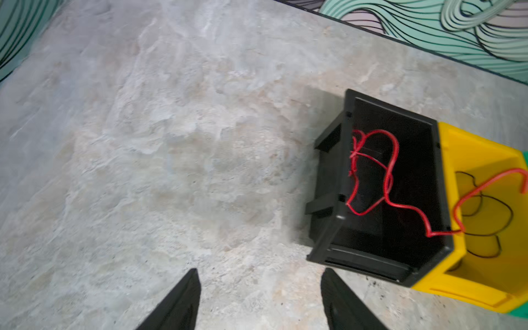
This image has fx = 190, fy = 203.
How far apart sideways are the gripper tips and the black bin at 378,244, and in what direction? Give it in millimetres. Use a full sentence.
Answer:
The lateral move that lines the hand up with the black bin at 378,244 is 155 mm right.
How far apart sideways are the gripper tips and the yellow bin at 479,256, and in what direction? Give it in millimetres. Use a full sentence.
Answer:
The lateral move that lines the hand up with the yellow bin at 479,256 is 284 mm right.
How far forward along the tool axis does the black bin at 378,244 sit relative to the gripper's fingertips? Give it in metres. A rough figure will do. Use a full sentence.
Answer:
The forward distance from the fingertips along the gripper's pointing direction to the black bin at 378,244 is 0.11 m.
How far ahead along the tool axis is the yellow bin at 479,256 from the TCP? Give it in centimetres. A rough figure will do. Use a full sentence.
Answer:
Looking down the gripper's axis, the fingertips are behind the yellow bin at 479,256 by 10 cm.
